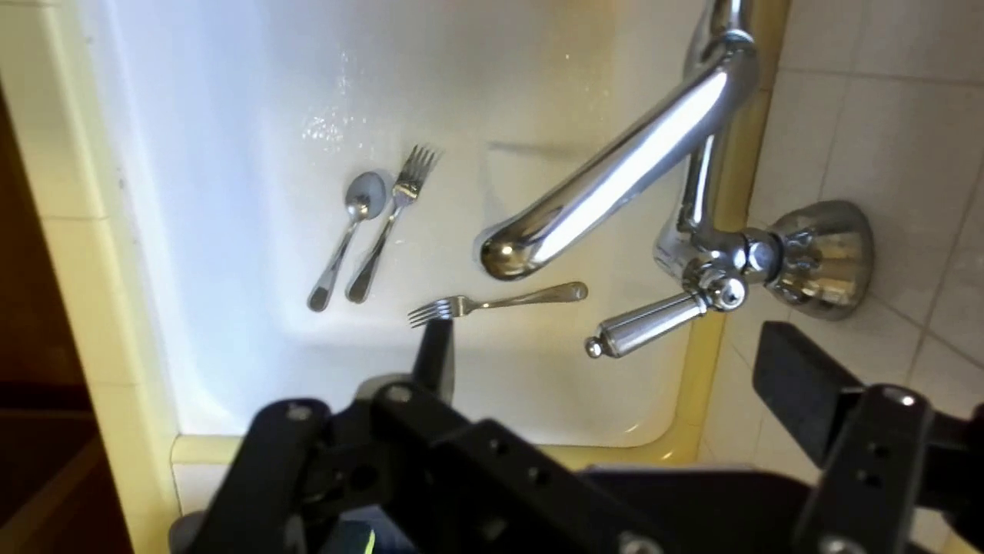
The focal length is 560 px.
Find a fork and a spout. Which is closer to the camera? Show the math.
Fork: at (418, 164), depth ≈ 61.5 cm
Spout: at (520, 243), depth ≈ 25.5 cm
Comparison: 25.5 < 61.5
Closer to the camera: spout
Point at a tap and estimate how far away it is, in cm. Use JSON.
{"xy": [716, 260], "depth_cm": 28.5}
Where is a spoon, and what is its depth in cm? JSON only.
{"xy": [367, 189], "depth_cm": 61.4}
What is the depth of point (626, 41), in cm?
56.4
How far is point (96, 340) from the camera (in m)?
0.48
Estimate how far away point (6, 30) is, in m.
0.39
